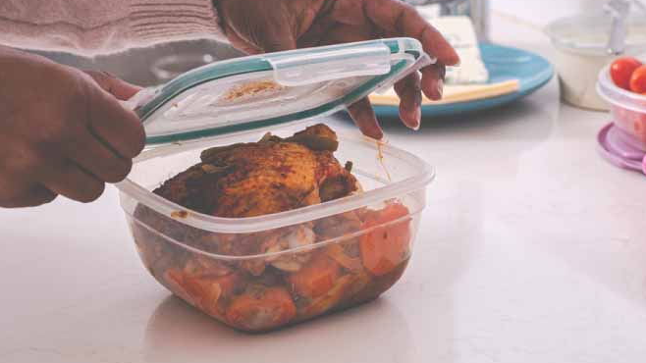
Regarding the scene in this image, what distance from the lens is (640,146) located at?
4.07 ft

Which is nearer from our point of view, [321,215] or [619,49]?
[321,215]

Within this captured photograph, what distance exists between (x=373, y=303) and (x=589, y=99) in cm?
58

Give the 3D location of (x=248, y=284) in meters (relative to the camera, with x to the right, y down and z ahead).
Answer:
(-0.05, 0.07, 0.89)

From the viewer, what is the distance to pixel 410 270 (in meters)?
1.02

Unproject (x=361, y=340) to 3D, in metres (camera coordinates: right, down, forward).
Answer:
(0.03, 0.11, 0.90)

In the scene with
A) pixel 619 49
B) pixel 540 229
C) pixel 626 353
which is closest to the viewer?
pixel 626 353

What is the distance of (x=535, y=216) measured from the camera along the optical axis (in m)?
1.12

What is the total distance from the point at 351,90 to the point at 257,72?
173 millimetres

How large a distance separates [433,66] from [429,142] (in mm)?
315

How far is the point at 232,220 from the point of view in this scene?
2.84ft

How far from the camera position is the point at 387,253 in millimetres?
922

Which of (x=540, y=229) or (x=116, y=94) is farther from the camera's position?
(x=540, y=229)

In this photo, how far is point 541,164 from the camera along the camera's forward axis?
1.27 m

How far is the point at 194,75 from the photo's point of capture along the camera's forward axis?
0.81 metres

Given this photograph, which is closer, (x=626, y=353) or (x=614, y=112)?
(x=626, y=353)

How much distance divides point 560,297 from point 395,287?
12 centimetres

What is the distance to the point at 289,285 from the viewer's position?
2.94 feet

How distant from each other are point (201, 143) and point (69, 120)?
24cm

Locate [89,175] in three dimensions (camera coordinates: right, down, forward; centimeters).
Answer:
(-15, 0, 79)

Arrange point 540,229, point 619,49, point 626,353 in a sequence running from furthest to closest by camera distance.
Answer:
point 619,49 > point 540,229 > point 626,353

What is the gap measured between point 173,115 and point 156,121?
0.5 inches

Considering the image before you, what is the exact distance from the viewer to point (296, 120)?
100 centimetres
